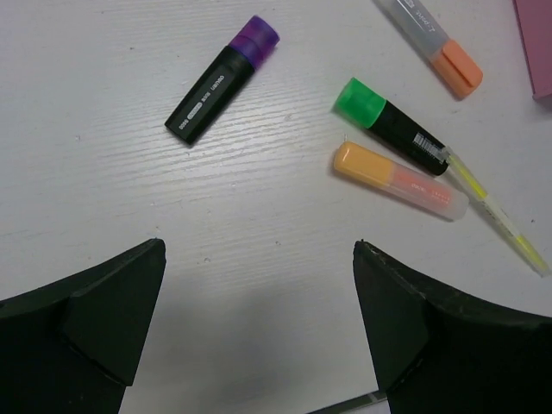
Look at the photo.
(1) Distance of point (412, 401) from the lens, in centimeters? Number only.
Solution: 8.7
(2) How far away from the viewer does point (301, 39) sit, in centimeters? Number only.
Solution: 26.1
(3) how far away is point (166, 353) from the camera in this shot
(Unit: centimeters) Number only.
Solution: 24.1
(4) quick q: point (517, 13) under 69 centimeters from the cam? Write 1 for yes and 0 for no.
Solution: 1
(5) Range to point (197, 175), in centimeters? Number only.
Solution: 24.6
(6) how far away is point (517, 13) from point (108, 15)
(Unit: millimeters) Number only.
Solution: 340
